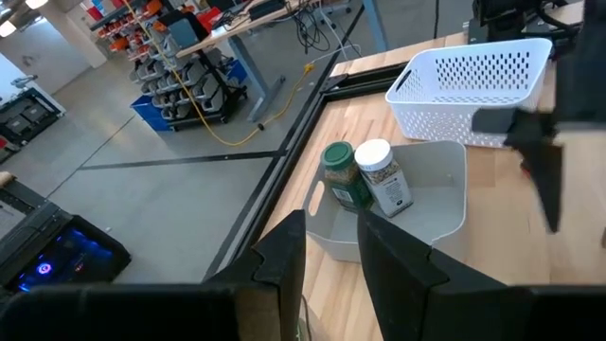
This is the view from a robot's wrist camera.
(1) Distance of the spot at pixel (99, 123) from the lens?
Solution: 4.89 meters
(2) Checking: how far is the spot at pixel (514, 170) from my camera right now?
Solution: 0.40 meters
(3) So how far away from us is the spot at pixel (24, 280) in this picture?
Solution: 1.74 meters
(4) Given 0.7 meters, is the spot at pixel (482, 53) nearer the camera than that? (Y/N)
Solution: Y
